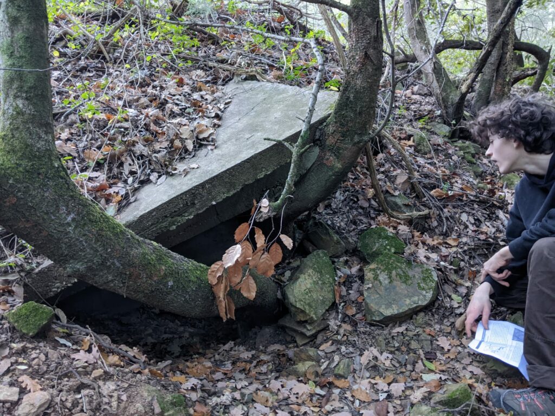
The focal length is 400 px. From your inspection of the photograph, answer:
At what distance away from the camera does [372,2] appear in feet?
9.95

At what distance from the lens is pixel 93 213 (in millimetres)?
2295

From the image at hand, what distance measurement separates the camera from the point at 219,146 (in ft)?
11.4

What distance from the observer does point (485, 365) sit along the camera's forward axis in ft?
8.97

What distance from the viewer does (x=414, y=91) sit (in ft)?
20.5

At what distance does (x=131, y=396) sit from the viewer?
7.26ft

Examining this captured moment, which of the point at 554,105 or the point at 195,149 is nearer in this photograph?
the point at 554,105

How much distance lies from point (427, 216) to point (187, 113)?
8.52 feet

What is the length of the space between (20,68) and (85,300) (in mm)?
1753

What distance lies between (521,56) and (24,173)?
7775 mm

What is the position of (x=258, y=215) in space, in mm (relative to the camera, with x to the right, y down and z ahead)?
(-132, 50, 2781)

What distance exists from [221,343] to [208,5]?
14.5 ft

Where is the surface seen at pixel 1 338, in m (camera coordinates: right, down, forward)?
(-1.58, 0.75, 2.32)

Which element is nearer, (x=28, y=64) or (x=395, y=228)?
(x=28, y=64)

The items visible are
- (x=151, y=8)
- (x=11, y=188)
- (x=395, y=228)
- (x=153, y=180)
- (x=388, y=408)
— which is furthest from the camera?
(x=151, y=8)

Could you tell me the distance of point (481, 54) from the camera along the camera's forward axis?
4809 mm

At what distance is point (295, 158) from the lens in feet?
9.11

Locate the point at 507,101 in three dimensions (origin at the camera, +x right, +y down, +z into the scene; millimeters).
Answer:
(1568, -730, 2760)

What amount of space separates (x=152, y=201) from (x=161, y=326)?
1.19 m

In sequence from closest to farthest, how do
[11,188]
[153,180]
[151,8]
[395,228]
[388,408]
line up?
1. [11,188]
2. [388,408]
3. [153,180]
4. [395,228]
5. [151,8]

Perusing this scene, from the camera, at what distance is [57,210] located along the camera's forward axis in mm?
2129

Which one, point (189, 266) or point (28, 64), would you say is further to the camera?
point (189, 266)

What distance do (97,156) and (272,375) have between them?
2.27 meters
